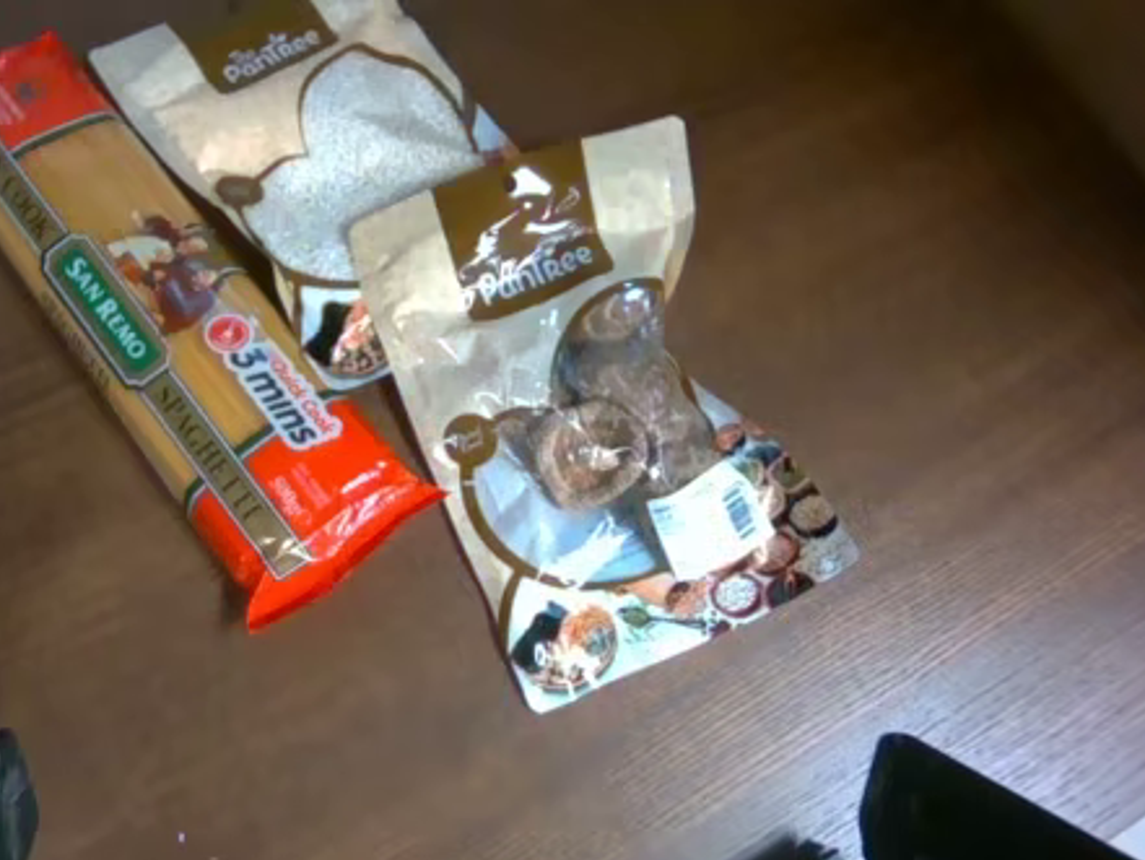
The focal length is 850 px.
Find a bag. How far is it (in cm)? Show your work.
Pixel: (645, 520)
Edge pixels: (502, 165), (698, 644)
Apparent size = sqrt((698 - 502)^2 + (644 - 165)^2) = 518 px
Actual size: about 22.5 cm
Distance = focal length * actual size / apparent size = 850 * 22.5 / 518 = 36.9 cm
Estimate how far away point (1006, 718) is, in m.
0.367
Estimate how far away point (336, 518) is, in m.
0.346
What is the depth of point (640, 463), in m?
0.361
